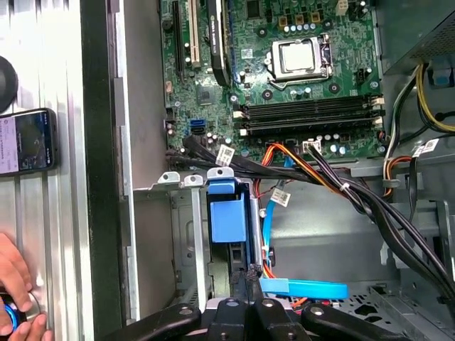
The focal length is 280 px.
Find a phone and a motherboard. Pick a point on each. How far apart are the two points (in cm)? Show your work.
Phone: at (27, 131), depth ≈ 35.7 cm
Motherboard: at (261, 72), depth ≈ 32.6 cm
Gap in the image plane ≈ 30.3 cm
Depth gap = 35.7 − 32.6 = 3.1 cm
Straight-line distance = √(gap in the image plane² + depth gap²) = √(30.3² + 3.1²) = 30.5 cm
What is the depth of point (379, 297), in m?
0.286
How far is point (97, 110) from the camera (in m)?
0.174
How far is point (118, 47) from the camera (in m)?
0.183
